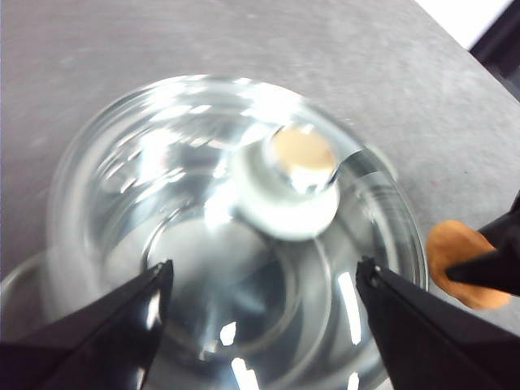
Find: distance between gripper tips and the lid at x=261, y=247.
roughly 0.231 m
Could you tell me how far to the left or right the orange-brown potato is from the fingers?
0.139 m to the right
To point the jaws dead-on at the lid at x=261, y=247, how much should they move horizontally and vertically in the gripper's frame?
0.005 m to the left and 0.103 m down
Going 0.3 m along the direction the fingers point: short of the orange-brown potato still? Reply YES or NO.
NO
